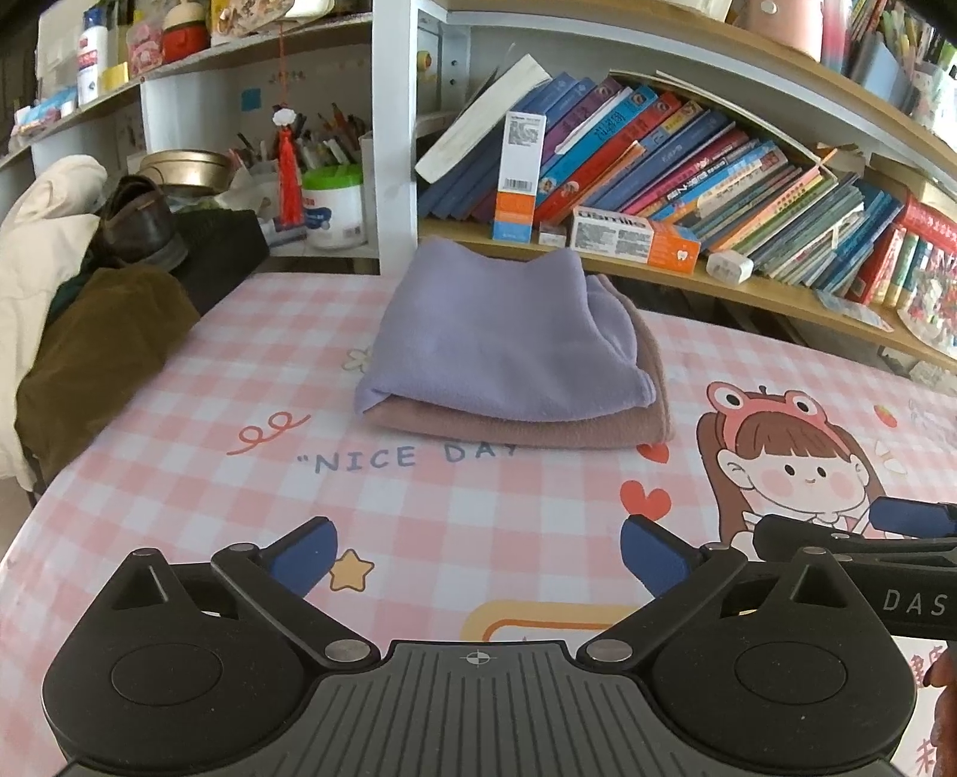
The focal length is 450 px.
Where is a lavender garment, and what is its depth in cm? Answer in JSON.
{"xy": [513, 341], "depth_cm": 27.3}
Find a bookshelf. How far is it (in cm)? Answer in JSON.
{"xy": [759, 292], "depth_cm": 43.1}
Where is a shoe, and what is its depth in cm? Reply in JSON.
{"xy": [137, 228], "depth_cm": 31.9}
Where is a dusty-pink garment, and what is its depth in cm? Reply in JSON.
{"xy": [639, 424], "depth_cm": 26.6}
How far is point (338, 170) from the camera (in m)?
0.49
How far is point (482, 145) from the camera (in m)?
0.42
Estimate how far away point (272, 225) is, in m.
0.53
